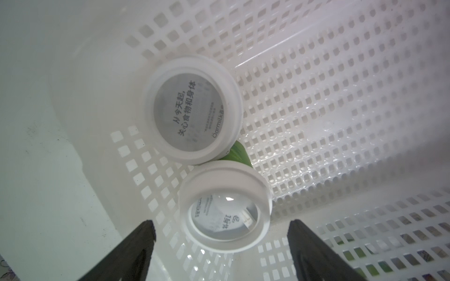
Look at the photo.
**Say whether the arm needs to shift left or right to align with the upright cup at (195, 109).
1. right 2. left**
2

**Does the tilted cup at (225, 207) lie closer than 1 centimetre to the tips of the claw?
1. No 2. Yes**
1

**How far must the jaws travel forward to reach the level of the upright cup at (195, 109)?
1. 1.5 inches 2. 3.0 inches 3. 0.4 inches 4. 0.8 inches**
1

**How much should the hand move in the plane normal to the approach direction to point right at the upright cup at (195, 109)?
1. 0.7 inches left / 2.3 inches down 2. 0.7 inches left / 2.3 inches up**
2

